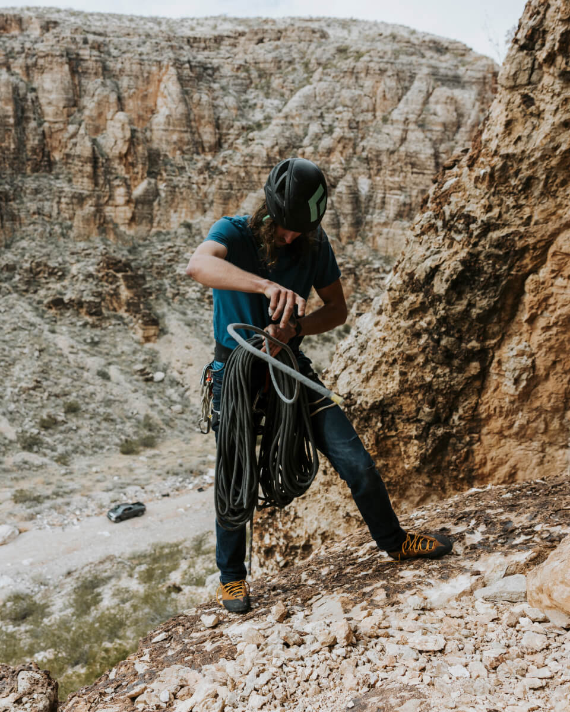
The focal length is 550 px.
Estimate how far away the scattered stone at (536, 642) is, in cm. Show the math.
Edge pixels: (520, 642), (549, 642)
Real size: about 9.8 cm
Size in pixels = 549 - 520 = 29 px
Distance = focal length * real size / size in pixels = 550 * 9.8 / 29 = 185.9 cm
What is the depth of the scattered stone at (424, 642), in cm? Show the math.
Edge pixels: (407, 642), (445, 643)
Real size: about 14.0 cm
Size in pixels = sqrt((445 - 407)^2 + (643 - 642)^2) = 38 px
Distance = focal length * real size / size in pixels = 550 * 14.0 / 38 = 202.6 cm
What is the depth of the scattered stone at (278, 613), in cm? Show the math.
Edge pixels: (272, 618), (286, 606)
Real size: about 8.3 cm
Size in pixels = sqrt((286 - 272)^2 + (618 - 606)^2) = 18 px
Distance = focal length * real size / size in pixels = 550 * 8.3 / 18 = 253.6 cm
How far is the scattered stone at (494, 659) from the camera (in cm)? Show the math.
Edge pixels: (482, 657), (505, 657)
Real size: about 7.9 cm
Size in pixels = 505 - 482 = 23 px
Distance = focal length * real size / size in pixels = 550 * 7.9 / 23 = 188.9 cm
